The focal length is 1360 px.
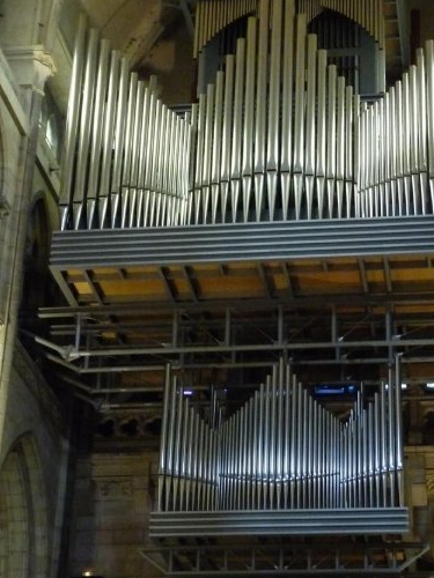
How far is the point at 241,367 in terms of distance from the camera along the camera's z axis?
2039 centimetres

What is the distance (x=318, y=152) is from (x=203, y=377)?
4.84m

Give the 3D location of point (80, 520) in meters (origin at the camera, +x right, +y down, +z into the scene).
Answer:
(-2.35, 4.00, 23.76)

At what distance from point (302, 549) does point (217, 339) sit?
3.51 m

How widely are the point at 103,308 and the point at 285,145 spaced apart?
3.66 m

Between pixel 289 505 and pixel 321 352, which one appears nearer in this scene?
pixel 289 505

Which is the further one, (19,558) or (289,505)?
(19,558)

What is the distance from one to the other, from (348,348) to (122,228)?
172 inches

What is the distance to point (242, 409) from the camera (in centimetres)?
1974

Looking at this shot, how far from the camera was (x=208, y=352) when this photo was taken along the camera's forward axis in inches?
803

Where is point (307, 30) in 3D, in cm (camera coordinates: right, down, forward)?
(154, -442, 2305)

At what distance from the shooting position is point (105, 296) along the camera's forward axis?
67.6 feet

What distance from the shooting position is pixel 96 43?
21.5m

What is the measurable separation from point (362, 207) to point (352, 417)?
3043 millimetres

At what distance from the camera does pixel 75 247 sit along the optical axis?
19.6 meters

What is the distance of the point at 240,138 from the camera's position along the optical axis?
2066cm

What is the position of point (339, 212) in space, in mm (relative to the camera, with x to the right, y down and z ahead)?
(1779, -1116, 19668)

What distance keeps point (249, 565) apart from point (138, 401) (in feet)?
14.1

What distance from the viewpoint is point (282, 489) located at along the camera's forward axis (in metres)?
19.1

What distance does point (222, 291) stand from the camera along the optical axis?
2051 centimetres
